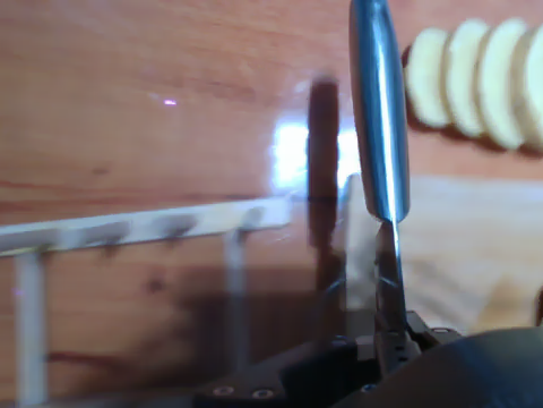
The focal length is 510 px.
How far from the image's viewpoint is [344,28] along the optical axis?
1.196ft

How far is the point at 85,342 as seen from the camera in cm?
35.7

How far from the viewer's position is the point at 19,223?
36.1cm

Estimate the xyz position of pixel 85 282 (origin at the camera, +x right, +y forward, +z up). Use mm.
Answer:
(-126, 359, -53)

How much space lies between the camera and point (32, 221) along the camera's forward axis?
36.1cm

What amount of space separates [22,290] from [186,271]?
10.9cm

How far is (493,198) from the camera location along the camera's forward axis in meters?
0.34

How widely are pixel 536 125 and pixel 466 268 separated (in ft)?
0.34

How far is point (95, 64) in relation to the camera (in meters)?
0.37

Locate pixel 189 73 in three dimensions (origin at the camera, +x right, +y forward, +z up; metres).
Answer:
(-0.057, 0.365, 0.092)

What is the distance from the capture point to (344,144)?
36.2cm

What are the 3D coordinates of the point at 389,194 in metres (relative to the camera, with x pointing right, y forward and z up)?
(0.043, 0.183, 0.004)

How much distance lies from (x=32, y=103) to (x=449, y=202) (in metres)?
0.29

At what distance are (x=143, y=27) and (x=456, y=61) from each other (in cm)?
21.6

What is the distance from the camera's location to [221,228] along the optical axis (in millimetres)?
347

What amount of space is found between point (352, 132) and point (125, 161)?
16.0cm

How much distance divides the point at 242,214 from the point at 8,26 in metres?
0.21

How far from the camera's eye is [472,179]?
359 mm
